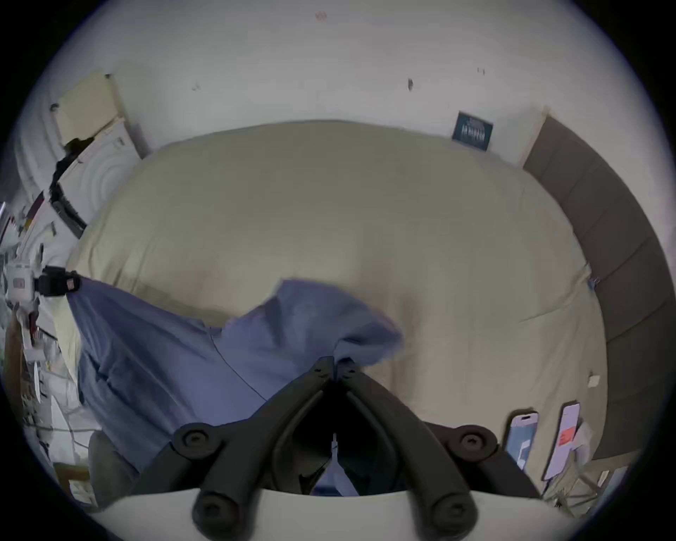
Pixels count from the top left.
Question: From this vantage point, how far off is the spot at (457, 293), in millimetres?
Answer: About 268 millimetres.

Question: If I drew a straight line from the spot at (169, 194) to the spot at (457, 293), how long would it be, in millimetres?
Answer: About 729 millimetres.

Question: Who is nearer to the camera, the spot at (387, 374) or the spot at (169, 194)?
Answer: The spot at (387, 374).

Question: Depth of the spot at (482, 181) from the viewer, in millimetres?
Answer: About 437 millimetres.

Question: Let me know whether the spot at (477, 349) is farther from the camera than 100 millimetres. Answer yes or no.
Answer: Yes.

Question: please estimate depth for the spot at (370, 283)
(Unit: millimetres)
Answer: About 277 millimetres.

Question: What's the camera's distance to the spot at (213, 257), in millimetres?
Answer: About 298 millimetres.

